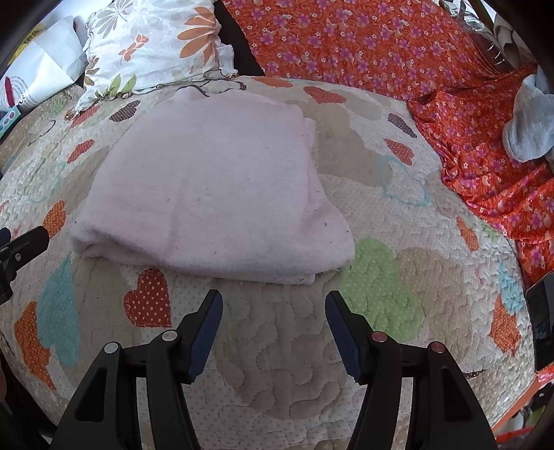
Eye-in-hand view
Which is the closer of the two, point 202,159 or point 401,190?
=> Comparing point 202,159 with point 401,190, the nearer to the camera is point 202,159.
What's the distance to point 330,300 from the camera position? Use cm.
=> The estimated depth of point 330,300 from the camera is 10.9 cm.
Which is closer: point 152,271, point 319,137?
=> In the comparison between point 152,271 and point 319,137, the closer to the camera is point 152,271.
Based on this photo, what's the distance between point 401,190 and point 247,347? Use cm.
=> Taking depth into account, point 401,190 and point 247,347 are 25.0 cm apart.
